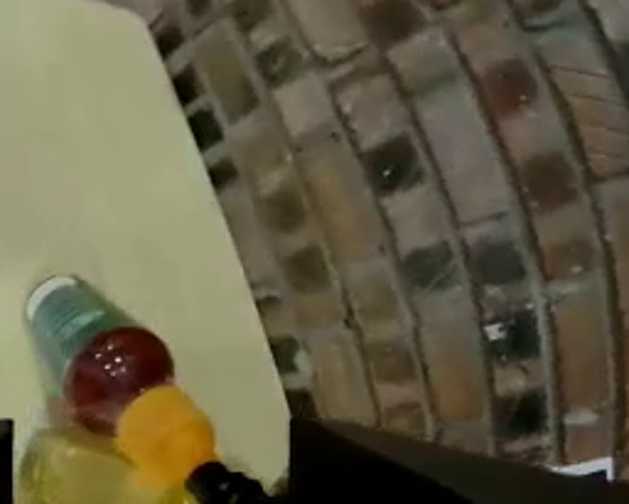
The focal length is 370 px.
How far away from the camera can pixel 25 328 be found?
184mm

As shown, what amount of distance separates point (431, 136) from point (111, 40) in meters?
0.35

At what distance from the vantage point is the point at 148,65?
0.39m

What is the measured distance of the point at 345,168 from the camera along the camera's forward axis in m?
0.38

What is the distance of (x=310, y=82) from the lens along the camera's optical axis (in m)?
0.37

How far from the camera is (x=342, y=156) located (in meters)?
0.38

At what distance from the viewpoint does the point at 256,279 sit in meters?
0.44

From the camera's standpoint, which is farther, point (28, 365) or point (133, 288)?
point (133, 288)

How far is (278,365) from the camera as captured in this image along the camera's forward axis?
1.470 feet

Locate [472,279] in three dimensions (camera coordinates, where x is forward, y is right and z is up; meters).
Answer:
(0.358, 0.145, -0.024)

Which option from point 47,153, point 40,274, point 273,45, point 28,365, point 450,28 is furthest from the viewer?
point 273,45

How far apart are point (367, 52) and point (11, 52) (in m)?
0.33

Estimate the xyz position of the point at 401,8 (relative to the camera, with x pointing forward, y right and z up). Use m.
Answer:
(0.328, 0.095, 0.218)

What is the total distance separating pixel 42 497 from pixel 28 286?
0.14 metres

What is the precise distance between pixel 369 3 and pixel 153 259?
12.49 inches

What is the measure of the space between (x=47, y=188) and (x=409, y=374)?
382 mm

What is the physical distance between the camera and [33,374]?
18.1 centimetres

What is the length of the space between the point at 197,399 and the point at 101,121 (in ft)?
0.92

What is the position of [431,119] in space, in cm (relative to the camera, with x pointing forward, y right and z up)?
(34.4, 10.8, 11.5)

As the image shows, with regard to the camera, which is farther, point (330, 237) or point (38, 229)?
point (330, 237)

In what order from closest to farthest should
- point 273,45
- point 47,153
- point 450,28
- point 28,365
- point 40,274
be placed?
point 28,365 < point 40,274 < point 47,153 < point 450,28 < point 273,45

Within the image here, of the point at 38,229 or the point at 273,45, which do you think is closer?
the point at 38,229

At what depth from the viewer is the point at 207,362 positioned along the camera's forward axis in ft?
1.12
